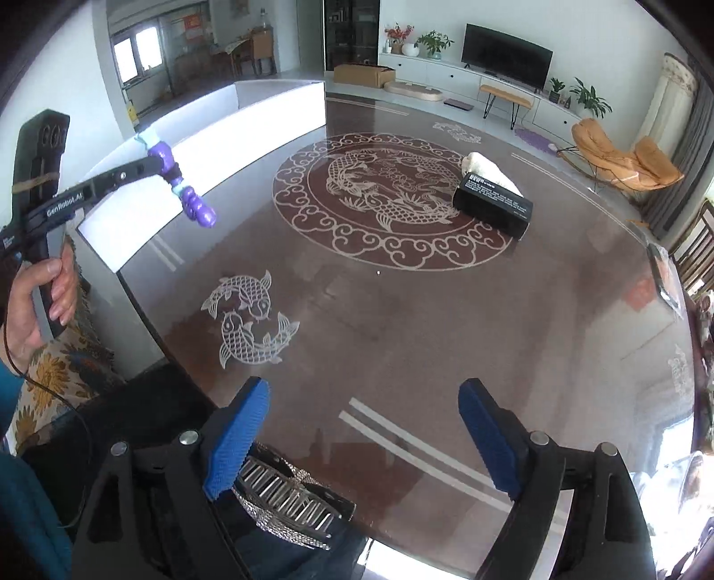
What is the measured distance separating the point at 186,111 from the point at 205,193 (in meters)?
0.338

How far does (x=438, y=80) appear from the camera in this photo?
205.2 centimetres

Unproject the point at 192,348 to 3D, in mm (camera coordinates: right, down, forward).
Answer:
(-168, 41, 233)

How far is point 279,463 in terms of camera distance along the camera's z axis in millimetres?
186

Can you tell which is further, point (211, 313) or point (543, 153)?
point (543, 153)

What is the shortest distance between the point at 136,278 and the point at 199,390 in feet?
0.669

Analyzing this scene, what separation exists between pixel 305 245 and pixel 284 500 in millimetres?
255

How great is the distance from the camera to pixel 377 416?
208mm

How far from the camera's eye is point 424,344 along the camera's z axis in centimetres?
24.2

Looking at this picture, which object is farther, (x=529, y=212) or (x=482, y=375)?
(x=529, y=212)

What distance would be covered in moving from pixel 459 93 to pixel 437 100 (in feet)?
0.912

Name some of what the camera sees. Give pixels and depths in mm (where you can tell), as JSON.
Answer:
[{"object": "rhinestone hair clip", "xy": [285, 495], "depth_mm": 166}, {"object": "round brown glass table", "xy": [401, 312]}, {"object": "white box", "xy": [249, 116], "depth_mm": 334}, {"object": "patterned sofa", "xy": [57, 379]}]

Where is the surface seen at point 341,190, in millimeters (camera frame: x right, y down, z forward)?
(-28, -161, 356)

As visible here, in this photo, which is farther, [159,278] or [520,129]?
[520,129]

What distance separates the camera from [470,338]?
24.4cm

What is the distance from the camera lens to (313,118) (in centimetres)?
44.8

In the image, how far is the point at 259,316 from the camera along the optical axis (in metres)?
0.253

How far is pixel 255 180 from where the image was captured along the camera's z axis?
375 mm
